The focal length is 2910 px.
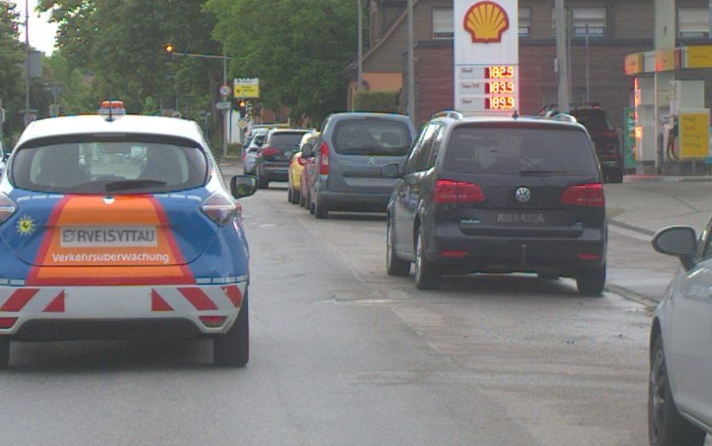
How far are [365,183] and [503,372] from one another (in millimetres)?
30066

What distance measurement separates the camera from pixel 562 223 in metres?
26.3

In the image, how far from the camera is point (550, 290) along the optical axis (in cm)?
2676

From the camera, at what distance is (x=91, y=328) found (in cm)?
1679

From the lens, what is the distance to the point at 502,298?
84.2ft

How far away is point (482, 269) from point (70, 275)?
33.9 feet

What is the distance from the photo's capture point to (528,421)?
14.8 metres

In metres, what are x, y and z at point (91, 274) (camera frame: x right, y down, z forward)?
(-1.53, 0.30, 16.78)

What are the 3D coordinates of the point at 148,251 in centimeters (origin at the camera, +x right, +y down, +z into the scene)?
(-120, 16, 1685)

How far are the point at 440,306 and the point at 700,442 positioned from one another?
1156 cm

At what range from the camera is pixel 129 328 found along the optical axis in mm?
16792

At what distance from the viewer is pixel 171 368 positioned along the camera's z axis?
1760 centimetres

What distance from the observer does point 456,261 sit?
26.6 meters

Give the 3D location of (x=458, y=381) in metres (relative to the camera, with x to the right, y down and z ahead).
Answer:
(0.60, 0.92, 17.09)

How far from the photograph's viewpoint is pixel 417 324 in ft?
72.2
